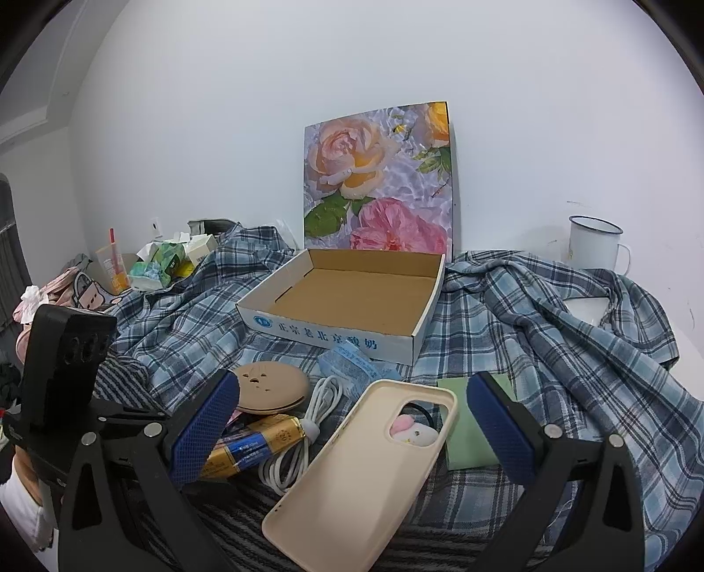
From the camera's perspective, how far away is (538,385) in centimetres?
17.8

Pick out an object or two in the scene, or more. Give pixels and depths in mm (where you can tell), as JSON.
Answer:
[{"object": "white enamel mug", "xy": [594, 242]}, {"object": "cream phone case", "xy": [365, 471], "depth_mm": 143}, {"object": "open cardboard box", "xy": [348, 295], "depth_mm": 393}]

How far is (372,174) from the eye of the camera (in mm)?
454

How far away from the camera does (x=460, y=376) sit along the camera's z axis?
23.2 centimetres

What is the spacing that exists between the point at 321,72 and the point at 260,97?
0.177 metres

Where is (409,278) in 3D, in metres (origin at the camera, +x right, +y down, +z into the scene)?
(0.089, -0.023, 0.405)

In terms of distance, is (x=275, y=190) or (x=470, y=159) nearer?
(x=470, y=159)

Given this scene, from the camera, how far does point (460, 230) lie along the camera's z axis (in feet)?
1.660

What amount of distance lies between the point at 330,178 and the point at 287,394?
419 mm

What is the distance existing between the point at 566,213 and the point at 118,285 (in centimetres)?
109.7

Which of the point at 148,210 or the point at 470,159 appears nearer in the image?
the point at 470,159

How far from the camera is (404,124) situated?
40.4cm

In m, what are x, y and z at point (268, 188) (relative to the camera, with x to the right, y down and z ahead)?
(-0.212, -0.268, 0.633)

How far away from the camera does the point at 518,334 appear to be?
0.257 m

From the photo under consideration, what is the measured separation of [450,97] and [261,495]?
0.619 metres

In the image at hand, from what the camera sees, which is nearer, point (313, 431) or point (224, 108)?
point (313, 431)

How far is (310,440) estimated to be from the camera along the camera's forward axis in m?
0.185

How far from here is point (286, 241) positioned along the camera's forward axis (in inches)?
25.41
